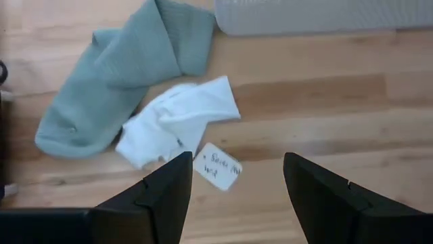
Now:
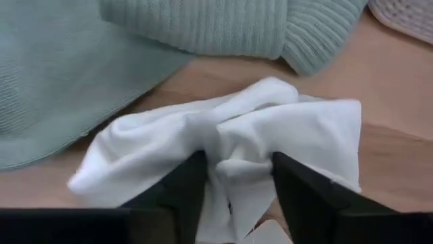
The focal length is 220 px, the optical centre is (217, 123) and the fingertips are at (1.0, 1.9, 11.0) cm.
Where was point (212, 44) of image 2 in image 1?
[152, 80]
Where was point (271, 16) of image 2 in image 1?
[168, 61]
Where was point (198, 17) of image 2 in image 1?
[141, 73]
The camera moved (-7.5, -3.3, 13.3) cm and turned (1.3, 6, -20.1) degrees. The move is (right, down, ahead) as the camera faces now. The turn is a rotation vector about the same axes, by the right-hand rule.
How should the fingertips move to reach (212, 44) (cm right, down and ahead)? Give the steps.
Same point in image 1: (152, 80)
Lens distortion: small
With the camera's turn undone = (152, 80) rotated by (-1.3, -6, 20.1) degrees = (146, 59)
Parallax in x = 146 − 212 = -66 px
Pixels from centre = 146 − 217 = -71 px
Depth = (focal length × move right − pixels from centre × move ahead) ÷ parallax = (220 × (-7.5) − (-71) × 13.3) ÷ (-66) = (-1650 − (-944.3)) ÷ (-66) = -705.7 ÷ (-66) = 10.7 cm
Right of the camera = (x − centre x) × depth ÷ focal length = (212 − 217) × 10.7 ÷ 220 = -0.2 cm
Down from the camera = (y − centre y) × depth ÷ focal length = (44 − 123) × 10.7 ÷ 220 = -3.8 cm
From the fingertips = (right, down, depth) − fingertips = (-0.2, -3.8, 10.7) − (1.0, 1.9, 11.0) = (-1.2, -5.7, -0.3) cm
Between the fingers? no
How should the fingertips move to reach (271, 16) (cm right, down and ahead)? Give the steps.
Same point in image 1: (168, 61)
Lens distortion: small
With the camera's turn undone = (168, 61) rotated by (-1.3, -6, 20.1) degrees = (168, 48)
Parallax in x = 168 − 271 = -103 px
Pixels from centre = 168 − 217 = -49 px
Depth = (focal length × move right − pixels from centre × move ahead) ÷ parallax = (220 × (-7.5) − (-49) × 13.3) ÷ (-103) = (-1650 − (-651.7)) ÷ (-103) = -998.3 ÷ (-103) = 9.7 cm
Right of the camera = (x − centre x) × depth ÷ focal length = (271 − 217) × 9.7 ÷ 220 = 2.4 cm
Down from the camera = (y − centre y) × depth ÷ focal length = (16 − 123) × 9.7 ÷ 220 = -4.7 cm
From the fingertips = (right, down, depth) − fingertips = (2.4, -4.7, 9.7) − (1.0, 1.9, 11.0) = (1.4, -6.6, -1.3) cm
Between the fingers? no
